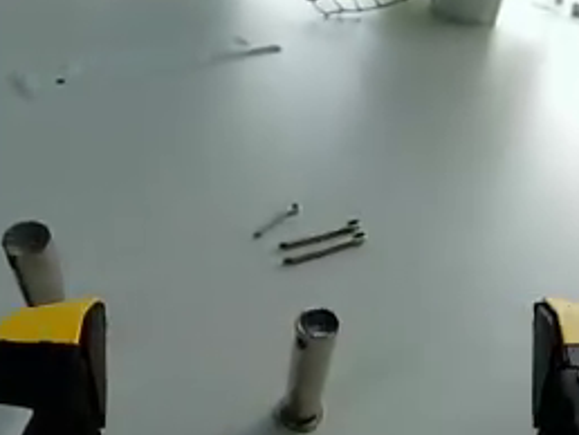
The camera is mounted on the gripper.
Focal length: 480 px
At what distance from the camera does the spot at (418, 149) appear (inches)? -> 14.5 inches
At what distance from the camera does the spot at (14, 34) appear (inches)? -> 18.9 inches
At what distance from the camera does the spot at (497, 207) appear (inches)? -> 12.2 inches
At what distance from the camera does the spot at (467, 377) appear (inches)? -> 8.0 inches
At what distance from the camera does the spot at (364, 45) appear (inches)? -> 22.1 inches
